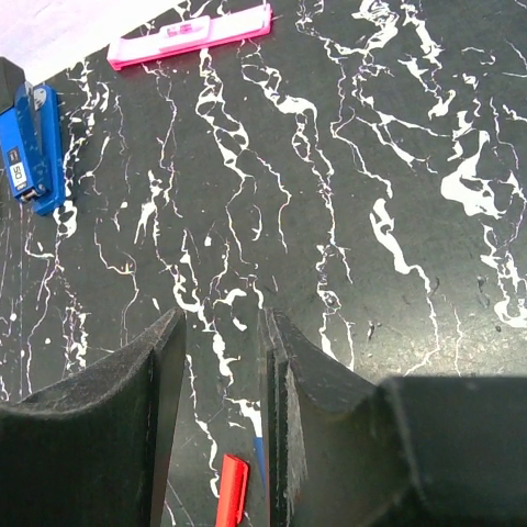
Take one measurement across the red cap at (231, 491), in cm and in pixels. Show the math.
Actual span ≈ 1.5 cm
Endpoints: (220, 490), (246, 493)
Apparent span = √((246 - 220)² + (493 - 490)²) = 26 px
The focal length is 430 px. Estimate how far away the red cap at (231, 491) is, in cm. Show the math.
Depth = focal length × actual span / apparent span = 430 × 1.5 / 26 = 24.8 cm
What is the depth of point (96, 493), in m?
0.06
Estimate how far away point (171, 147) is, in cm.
35.9
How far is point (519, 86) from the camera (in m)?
0.27
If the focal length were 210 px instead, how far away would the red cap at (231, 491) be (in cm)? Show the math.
Depth = focal length × actual span / apparent span = 210 × 1.5 / 26 = 12.1 cm
